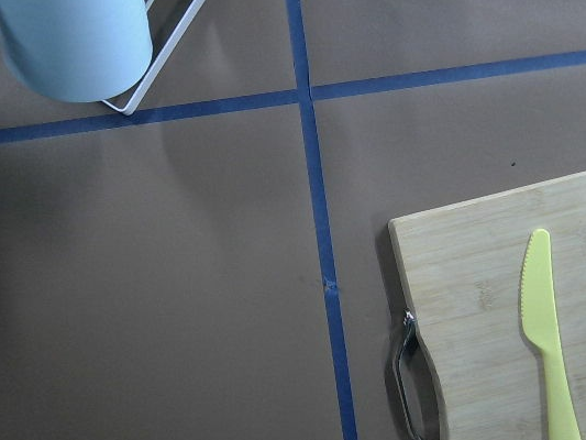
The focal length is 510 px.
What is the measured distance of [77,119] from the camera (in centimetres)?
34.3

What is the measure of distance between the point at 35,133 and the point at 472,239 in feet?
0.984

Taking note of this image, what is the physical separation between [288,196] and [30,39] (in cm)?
18.1

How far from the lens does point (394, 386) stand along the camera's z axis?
1.148 feet

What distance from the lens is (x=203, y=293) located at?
1.135 ft

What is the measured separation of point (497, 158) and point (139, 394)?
291mm

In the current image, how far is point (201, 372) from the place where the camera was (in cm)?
34.6

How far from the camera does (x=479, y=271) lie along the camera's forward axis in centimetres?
33.9

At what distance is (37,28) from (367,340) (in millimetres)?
266

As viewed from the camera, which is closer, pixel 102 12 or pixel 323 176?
pixel 102 12

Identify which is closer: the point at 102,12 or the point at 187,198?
the point at 102,12

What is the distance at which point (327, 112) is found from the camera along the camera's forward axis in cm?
35.0

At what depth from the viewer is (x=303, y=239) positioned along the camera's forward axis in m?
0.349

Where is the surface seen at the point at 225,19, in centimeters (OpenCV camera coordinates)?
(-4.6, -13.7, 34.8)

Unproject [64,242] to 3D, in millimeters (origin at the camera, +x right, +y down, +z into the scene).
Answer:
(-154, 15, 342)

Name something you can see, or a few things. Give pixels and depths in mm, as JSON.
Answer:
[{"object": "yellow knife", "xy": [550, 352], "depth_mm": 340}]

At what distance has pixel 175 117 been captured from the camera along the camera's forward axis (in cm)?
34.6
